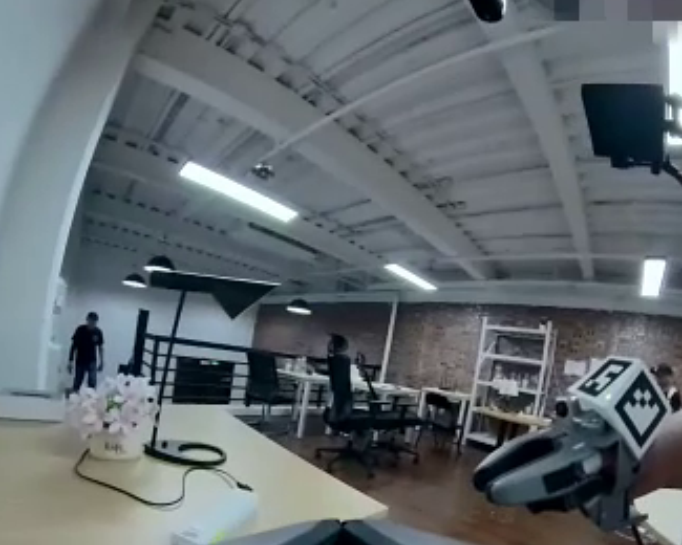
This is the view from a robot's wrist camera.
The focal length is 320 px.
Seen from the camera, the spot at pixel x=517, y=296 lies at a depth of 171 in.
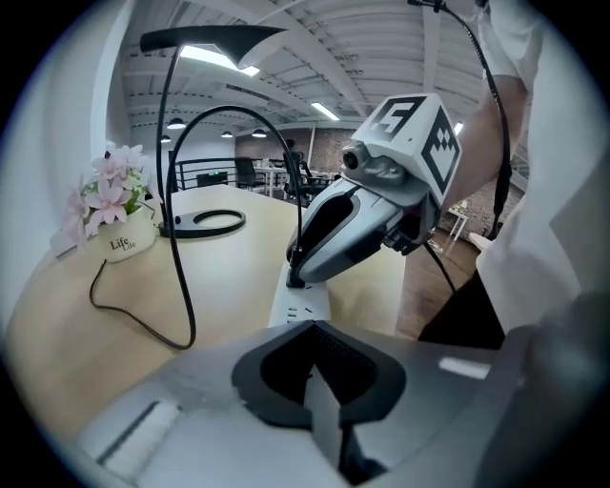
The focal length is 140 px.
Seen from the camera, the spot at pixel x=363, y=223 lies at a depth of 4 in.
